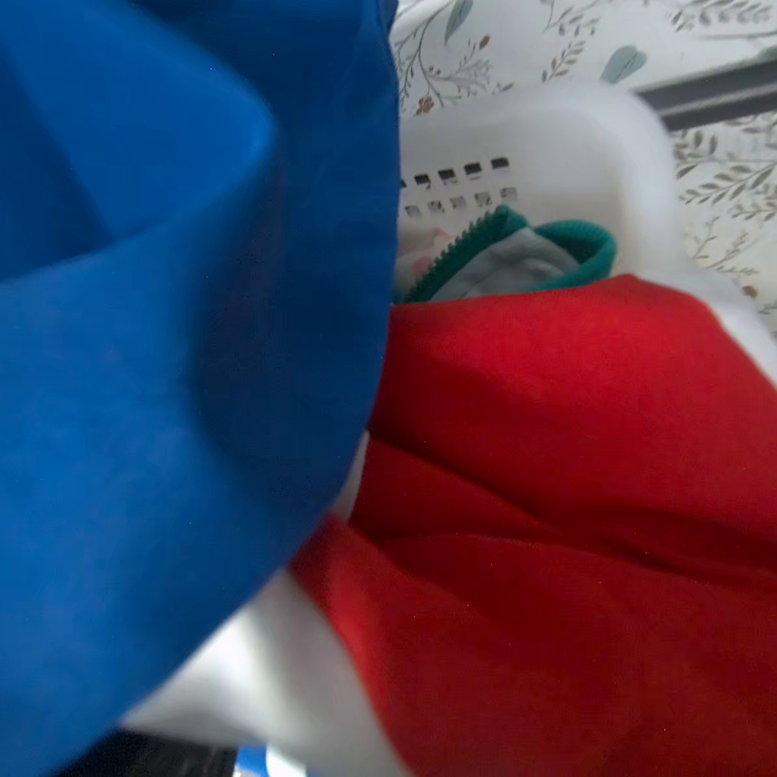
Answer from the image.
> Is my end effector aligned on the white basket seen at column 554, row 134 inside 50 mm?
no
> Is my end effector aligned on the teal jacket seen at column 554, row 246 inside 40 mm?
no
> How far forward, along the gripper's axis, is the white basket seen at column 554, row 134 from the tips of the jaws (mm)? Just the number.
96
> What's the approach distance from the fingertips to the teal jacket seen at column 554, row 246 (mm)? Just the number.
82
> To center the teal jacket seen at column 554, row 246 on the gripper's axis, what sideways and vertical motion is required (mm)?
43 right; 61 up
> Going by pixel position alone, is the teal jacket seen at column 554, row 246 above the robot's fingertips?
yes
